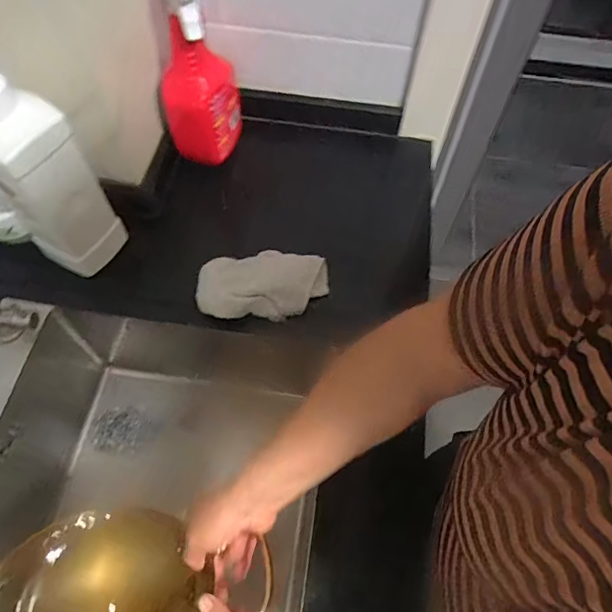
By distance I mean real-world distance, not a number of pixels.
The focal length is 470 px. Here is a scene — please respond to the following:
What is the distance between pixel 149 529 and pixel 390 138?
1.988 feet

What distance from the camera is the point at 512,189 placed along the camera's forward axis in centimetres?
168.9

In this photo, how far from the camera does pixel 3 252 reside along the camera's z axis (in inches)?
23.32

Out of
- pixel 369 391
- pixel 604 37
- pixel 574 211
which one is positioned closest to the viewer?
pixel 574 211

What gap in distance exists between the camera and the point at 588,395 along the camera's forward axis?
0.211m

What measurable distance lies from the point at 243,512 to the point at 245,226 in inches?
19.61

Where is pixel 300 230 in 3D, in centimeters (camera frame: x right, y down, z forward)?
(-0.9, -12.7, 79.6)

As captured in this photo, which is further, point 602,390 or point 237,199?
point 237,199

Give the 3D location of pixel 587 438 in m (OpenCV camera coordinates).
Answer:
(0.125, 0.059, 0.207)

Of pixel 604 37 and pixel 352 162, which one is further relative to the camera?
pixel 604 37

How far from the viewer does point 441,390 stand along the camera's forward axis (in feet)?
1.247

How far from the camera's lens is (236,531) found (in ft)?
1.343

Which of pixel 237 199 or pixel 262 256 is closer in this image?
pixel 262 256

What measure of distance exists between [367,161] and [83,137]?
1.330ft

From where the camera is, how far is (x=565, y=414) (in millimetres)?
224

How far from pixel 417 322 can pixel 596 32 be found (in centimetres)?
169.6

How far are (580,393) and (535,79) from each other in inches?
65.22

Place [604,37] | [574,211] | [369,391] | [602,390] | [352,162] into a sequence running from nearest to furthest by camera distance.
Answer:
[602,390] → [574,211] → [369,391] → [352,162] → [604,37]

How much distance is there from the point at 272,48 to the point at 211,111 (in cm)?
14.1

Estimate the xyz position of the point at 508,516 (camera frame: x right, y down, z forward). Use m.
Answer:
(0.111, 0.116, 0.256)

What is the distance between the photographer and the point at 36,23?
1.488ft

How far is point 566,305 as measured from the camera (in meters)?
0.216

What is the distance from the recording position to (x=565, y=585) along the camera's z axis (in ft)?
0.721
